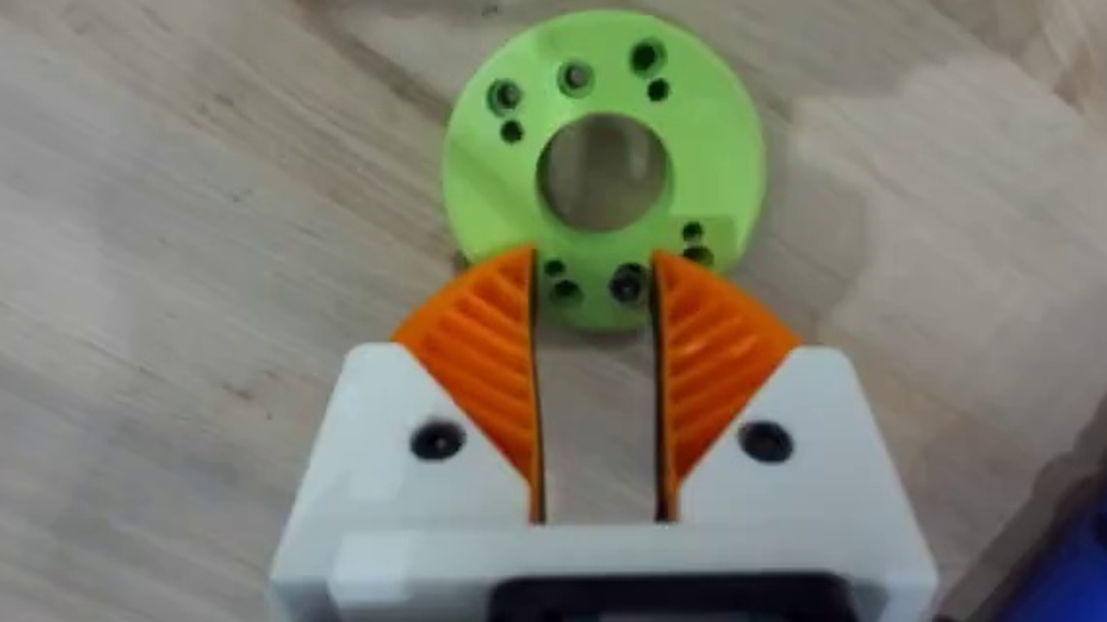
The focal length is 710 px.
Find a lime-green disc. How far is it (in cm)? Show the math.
Location: (649, 76)
Edge pixels: (467, 254), (735, 78)
Span in the image = √((735 - 467)² + (254 - 78)²) = 321 px
Real span ≈ 8.6 cm
Distance = focal length × real span / span in the image = 710 × 8.6 / 321 = 19.0 cm
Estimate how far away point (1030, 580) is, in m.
0.255
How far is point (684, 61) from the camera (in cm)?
18.7
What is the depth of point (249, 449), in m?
0.240
